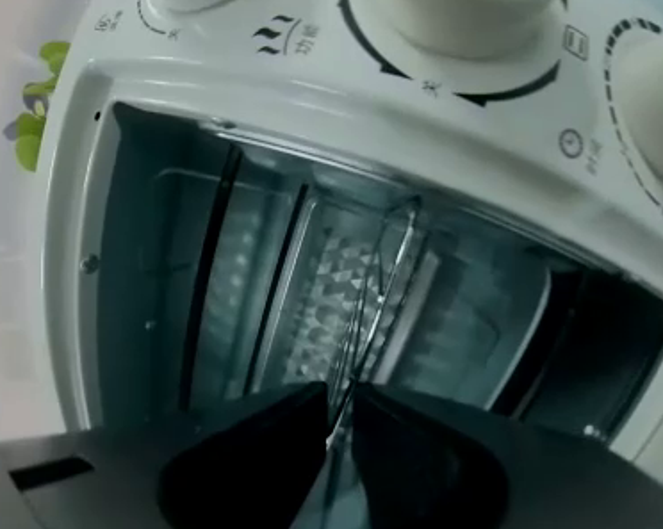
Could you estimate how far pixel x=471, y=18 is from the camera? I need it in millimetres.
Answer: 36 millimetres
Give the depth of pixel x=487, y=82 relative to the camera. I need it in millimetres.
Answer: 40 millimetres
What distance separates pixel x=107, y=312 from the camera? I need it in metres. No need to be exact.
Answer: 0.09 metres
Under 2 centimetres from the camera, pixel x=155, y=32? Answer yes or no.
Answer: No
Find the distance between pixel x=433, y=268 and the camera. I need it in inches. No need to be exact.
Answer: 11 inches
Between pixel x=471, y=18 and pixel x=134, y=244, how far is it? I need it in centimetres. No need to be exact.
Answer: 13 centimetres
